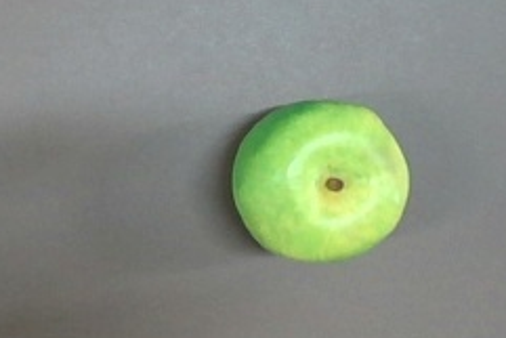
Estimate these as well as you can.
To grasp the small round bright green apple, what opening width is needed? 80 millimeters
How much distance separates the camera from the small round bright green apple? 371 millimeters
